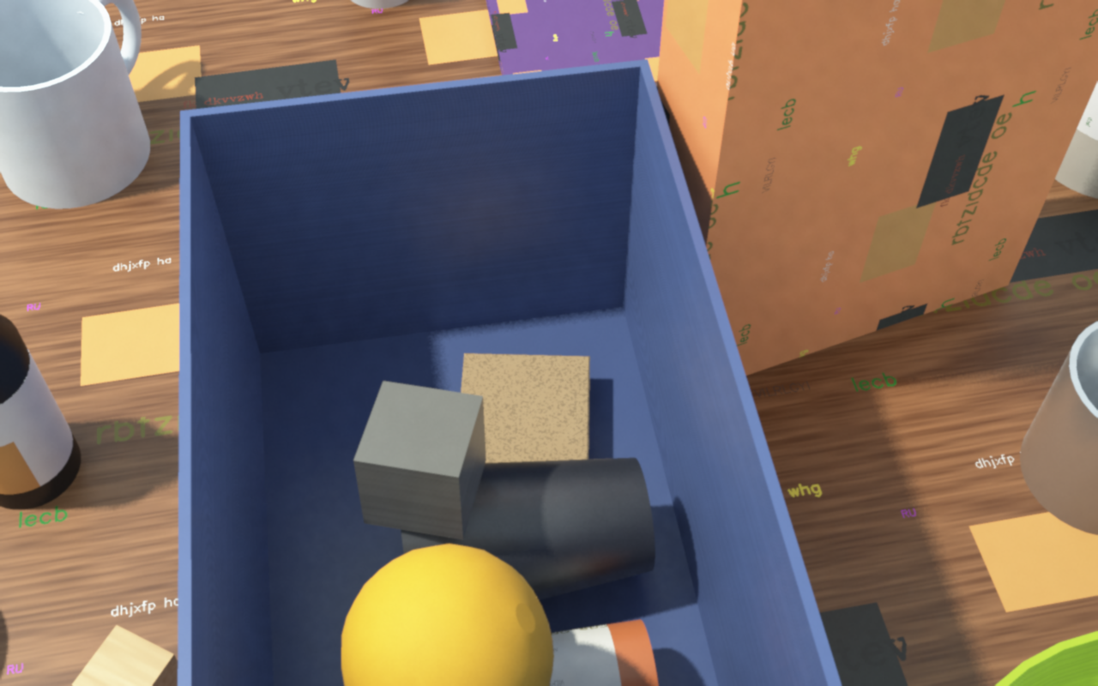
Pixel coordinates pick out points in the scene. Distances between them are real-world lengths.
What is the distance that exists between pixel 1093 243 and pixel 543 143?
0.336 meters

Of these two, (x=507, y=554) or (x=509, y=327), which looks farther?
(x=509, y=327)

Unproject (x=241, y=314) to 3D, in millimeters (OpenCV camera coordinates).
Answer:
(-147, -14, 634)

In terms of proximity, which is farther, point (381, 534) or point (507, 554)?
point (381, 534)

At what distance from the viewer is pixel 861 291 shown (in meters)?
0.661

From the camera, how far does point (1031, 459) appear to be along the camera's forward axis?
0.635 meters

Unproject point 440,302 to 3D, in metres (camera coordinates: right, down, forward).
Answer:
(-0.056, -0.021, 0.678)

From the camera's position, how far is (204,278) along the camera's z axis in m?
0.535

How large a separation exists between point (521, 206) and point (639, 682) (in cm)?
22.9

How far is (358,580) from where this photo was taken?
0.609m

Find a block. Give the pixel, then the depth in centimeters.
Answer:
(421, 460), 51.4 centimeters

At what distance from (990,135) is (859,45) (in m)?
0.116

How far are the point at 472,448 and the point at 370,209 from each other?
14.5 centimetres

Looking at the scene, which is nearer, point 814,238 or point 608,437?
point 814,238

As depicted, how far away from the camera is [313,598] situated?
23.77 inches

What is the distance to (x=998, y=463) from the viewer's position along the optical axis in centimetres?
65.1

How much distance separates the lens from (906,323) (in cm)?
70.2

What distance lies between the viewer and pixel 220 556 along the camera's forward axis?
1.592 feet
